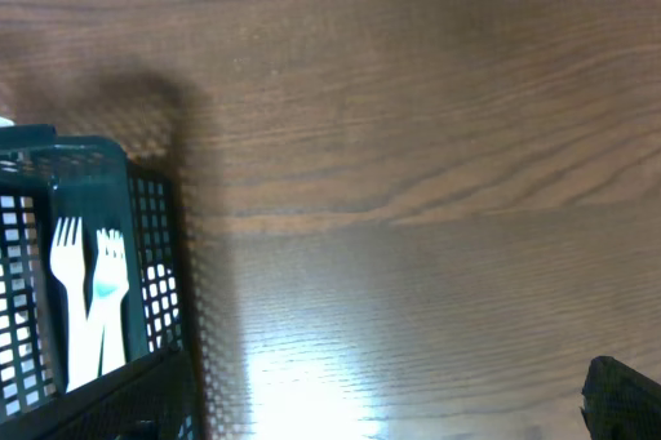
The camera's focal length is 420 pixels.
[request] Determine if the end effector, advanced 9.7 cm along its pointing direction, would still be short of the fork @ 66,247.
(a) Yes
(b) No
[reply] a
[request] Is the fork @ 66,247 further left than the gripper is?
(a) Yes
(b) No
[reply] a
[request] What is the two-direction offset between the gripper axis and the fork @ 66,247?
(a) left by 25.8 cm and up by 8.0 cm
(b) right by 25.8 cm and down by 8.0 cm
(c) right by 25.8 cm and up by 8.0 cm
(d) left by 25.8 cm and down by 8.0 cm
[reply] d
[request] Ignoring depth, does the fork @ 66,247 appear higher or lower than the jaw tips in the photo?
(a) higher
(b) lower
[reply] a
